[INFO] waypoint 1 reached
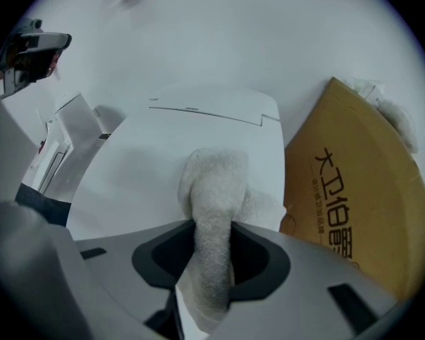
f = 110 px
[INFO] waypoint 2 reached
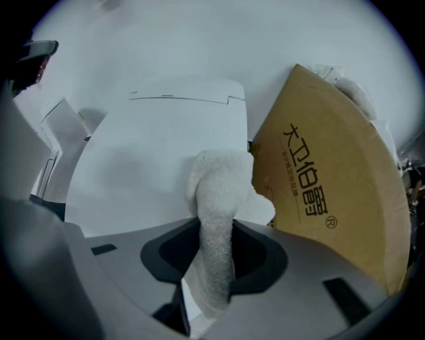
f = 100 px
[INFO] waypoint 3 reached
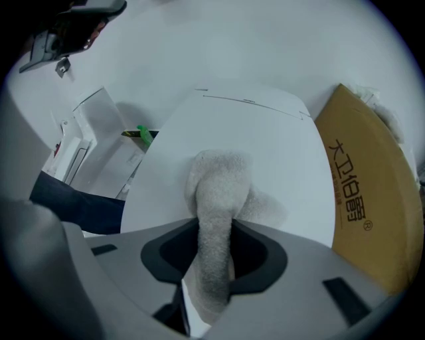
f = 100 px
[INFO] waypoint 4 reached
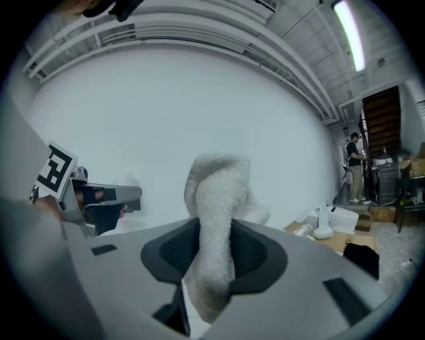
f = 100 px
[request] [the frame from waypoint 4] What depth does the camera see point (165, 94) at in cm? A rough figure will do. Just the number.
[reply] 53
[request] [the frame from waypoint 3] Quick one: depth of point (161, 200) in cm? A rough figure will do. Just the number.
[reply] 13
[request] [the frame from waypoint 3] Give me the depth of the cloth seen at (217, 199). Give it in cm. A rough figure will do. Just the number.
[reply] 10
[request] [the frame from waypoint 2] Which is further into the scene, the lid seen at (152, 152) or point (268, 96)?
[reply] point (268, 96)
